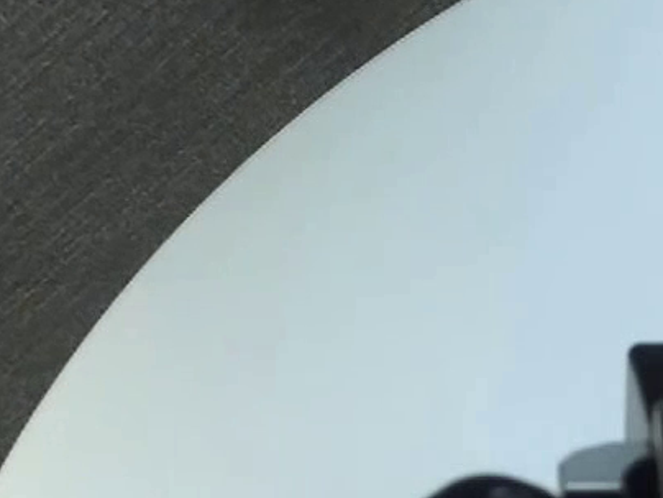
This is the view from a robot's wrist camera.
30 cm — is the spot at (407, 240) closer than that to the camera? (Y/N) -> N
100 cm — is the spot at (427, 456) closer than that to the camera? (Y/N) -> Y
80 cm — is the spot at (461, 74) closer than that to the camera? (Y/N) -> Y
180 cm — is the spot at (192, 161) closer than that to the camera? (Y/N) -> Y
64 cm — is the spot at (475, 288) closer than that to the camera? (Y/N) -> Y
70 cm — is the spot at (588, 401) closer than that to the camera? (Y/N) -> Y
